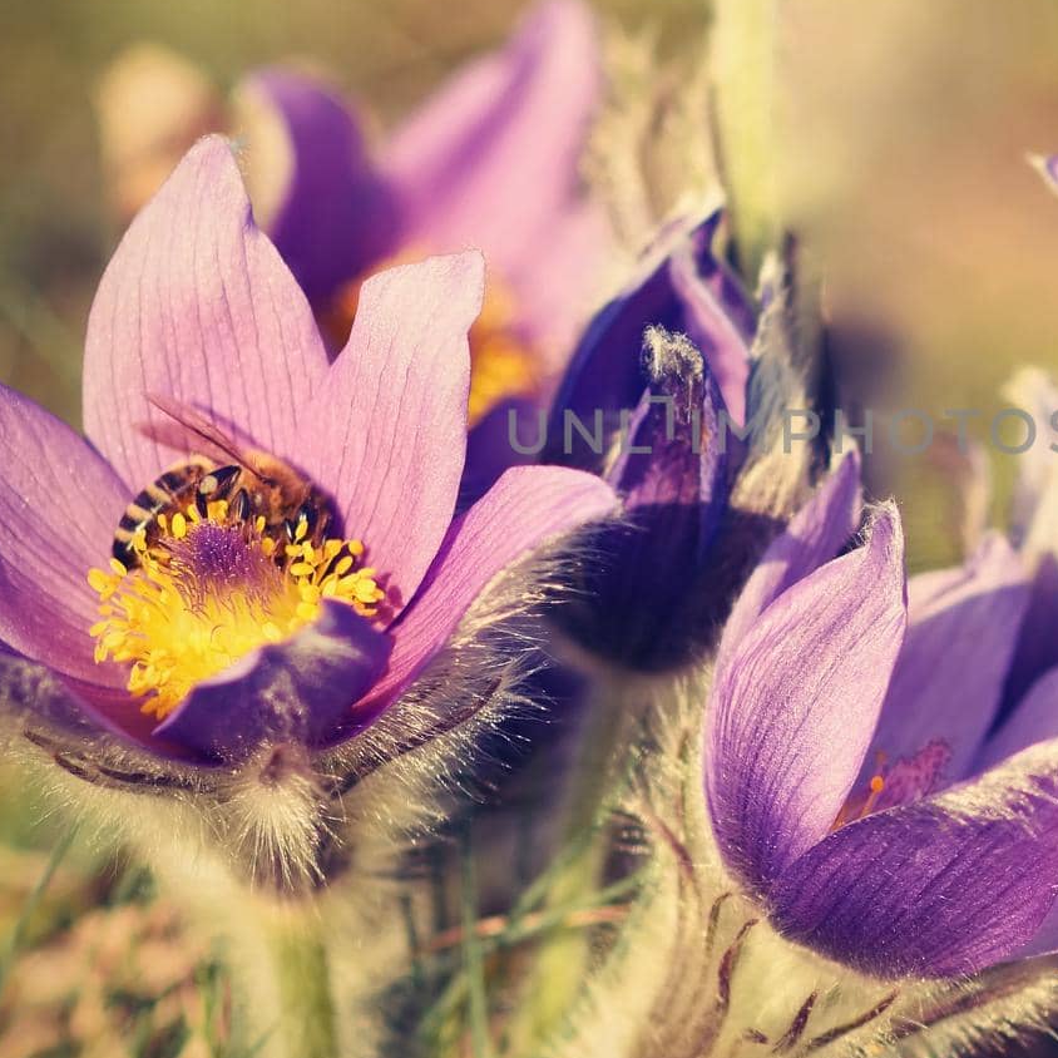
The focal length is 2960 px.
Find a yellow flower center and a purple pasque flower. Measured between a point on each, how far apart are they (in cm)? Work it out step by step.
Yellow flower center: pixel (217, 582), depth ≈ 18.4 cm
Purple pasque flower: pixel (207, 500), depth ≈ 18.9 cm
Gap across the image ≈ 0.5 cm
Depth gap = 18.9 - 18.4 = 0.5 cm
Straight-line distance = √(gap across the image² + depth gap²) = √(0.5² + 0.5²) = 0.7 cm
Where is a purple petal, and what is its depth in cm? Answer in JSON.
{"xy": [802, 706], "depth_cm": 17.3}
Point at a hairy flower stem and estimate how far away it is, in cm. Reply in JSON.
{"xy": [748, 50], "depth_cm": 21.3}
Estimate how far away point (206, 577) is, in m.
0.18
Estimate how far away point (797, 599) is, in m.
0.17
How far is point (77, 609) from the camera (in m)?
0.19
